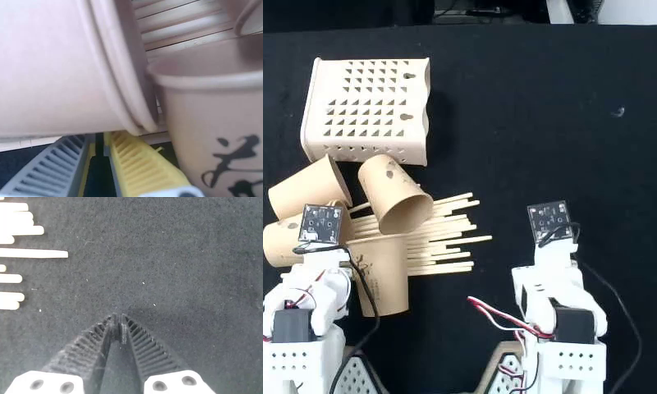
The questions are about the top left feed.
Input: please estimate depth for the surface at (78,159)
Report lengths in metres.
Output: 0.130
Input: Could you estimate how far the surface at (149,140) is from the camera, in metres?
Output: 0.180
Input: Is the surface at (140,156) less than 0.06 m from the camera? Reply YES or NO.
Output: NO
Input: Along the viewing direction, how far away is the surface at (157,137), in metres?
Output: 0.178
